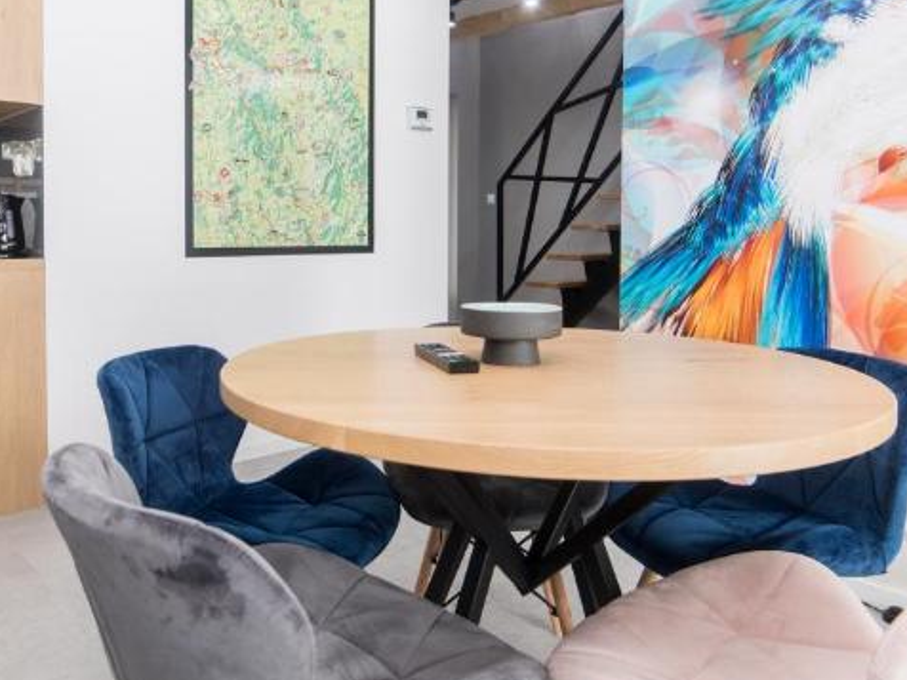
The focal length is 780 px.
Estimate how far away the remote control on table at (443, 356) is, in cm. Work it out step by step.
Endpoints: (415, 344), (477, 372)
Physical size: about 12.2 cm
Size in the image = sqrt((477 - 415)^2 + (372 - 344)^2) = 68 px
Distance from the camera = focal length * physical size / size in the image = 780 * 12.2 / 68 = 139.9 cm
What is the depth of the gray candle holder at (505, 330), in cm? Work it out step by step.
Endpoints: (460, 330), (562, 330)
Physical size: about 19.3 cm
Size in the image = 562 - 460 = 102 px
Distance from the camera = focal length * physical size / size in the image = 780 * 19.3 / 102 = 147.6 cm
